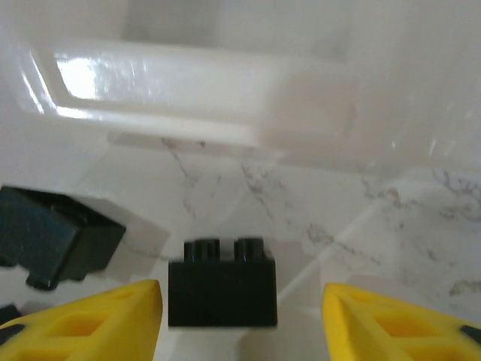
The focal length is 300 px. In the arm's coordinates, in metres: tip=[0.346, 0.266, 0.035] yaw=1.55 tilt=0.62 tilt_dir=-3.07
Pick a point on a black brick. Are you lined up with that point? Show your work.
Black brick: pixel (222, 292)
Spot straight below the gripper: (242, 297)
Offset right in the image ≈ -0.005 m
Offset up in the image ≈ 0.004 m
Image right, in the arm's axes = (cos(yaw), sin(yaw)) = (cos(1.55), sin(1.55)) = (0.021, 1.000)
Image up, in the arm's axes = (-sin(yaw), cos(yaw)) = (-1.000, 0.021)
Move = offset right × image right + offset up × image up = -0.005 × (0.021, 1.000) + 0.004 × (-1.000, 0.021) = (-0.004, -0.005) m
Goal = tip + move = (0.346, 0.266) + (-0.004, -0.005) = (0.342, 0.261) m
Length of the move = √((-0.004)² + (-0.005)²) = 0.006 m
Lined up (within 0.02 m)? 0.006 < 0.02, so yes
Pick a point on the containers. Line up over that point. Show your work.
Containers: pixel (196, 68)
Spot straight below the gripper: (242, 297)
Offset right in the image ≈ -0.011 m
Offset up in the image ≈ 0.065 m
Image right, in the arm's axes = (cos(yaw), sin(yaw)) = (cos(1.55), sin(1.55)) = (0.021, 1.000)
Image up, in the arm's axes = (-sin(yaw), cos(yaw)) = (-1.000, 0.021)
Move = offset right × image right + offset up × image up = -0.011 × (0.021, 1.000) + 0.065 × (-1.000, 0.021) = (-0.065, -0.010) m
Goal = tip + move = (0.346, 0.266) + (-0.065, -0.010) = (0.281, 0.256) m
Length of the move = √((-0.065)² + (-0.010)²) = 0.066 m
Lined up before the move (within 0.02 m)? 0.066 ≥ 0.02, so no
